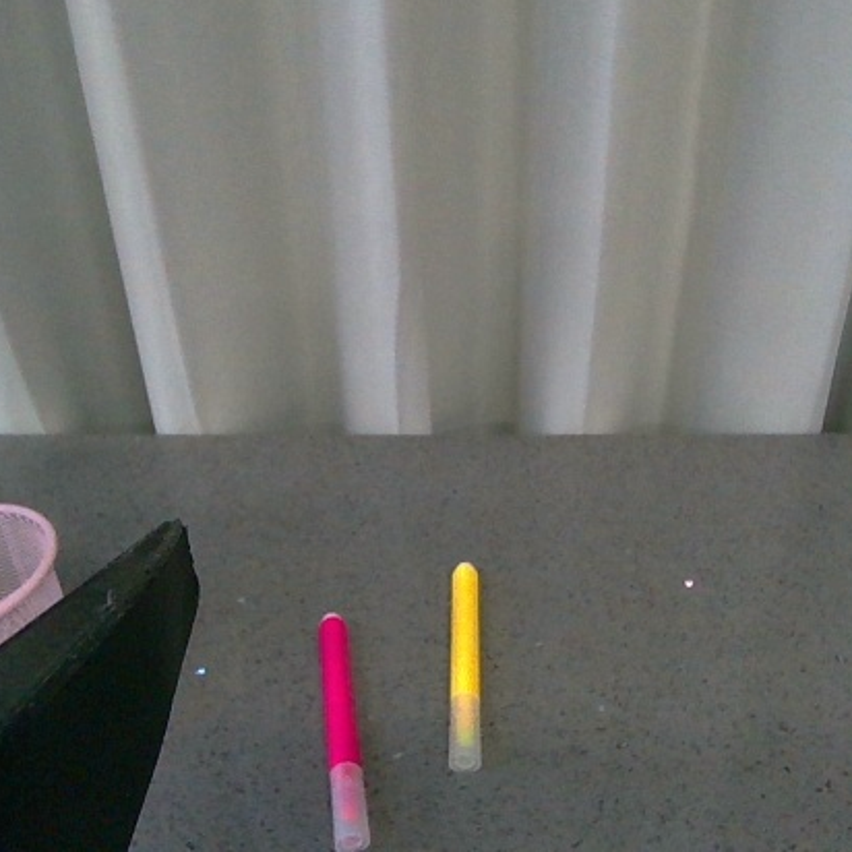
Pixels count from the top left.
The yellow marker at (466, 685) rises 0.015 meters from the tabletop.
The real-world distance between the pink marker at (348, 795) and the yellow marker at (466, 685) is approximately 0.086 meters.
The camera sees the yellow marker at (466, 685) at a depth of 0.424 meters.
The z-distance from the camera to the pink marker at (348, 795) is 0.362 meters.
